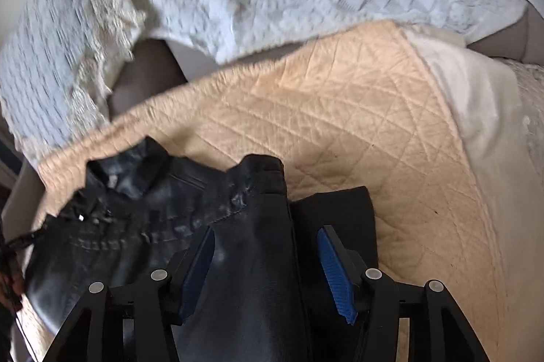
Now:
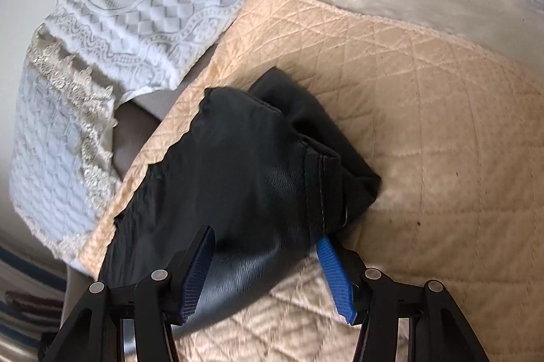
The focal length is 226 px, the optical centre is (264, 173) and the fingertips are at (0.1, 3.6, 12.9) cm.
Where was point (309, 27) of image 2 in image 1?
[423, 140]
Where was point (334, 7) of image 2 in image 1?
[459, 139]
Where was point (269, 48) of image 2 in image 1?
[366, 121]
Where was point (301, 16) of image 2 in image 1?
[424, 116]
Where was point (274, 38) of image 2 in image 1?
[379, 113]
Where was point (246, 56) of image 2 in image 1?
[328, 91]
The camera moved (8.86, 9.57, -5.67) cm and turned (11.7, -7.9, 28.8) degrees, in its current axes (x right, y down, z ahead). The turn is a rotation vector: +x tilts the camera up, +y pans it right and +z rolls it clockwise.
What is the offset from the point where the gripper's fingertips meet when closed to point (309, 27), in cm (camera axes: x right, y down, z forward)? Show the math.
In image 1: (423, 140)
Lens distortion: too large to triangulate
Depth ~ 20.9 cm
Right of the camera ~ 5.0 cm
Down from the camera ~ -16.3 cm
Offset = (right, down, depth) - fingertips = (5.0, -16.3, 20.9) - (0.1, 3.6, 12.9) = (4.9, -19.9, 8.0) cm
If I closed now, would that point be between the fingertips? no
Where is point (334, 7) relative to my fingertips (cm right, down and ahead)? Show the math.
In image 1: (459, 139)
Lens distortion: too large to triangulate
Depth ~ 19.1 cm
Right of the camera ~ 7.7 cm
Down from the camera ~ -18.5 cm
Offset = (right, down, depth) - fingertips = (7.7, -18.5, 19.1) - (0.1, 3.6, 12.9) = (7.6, -22.1, 6.2) cm
If I closed now, would that point be between the fingertips? no
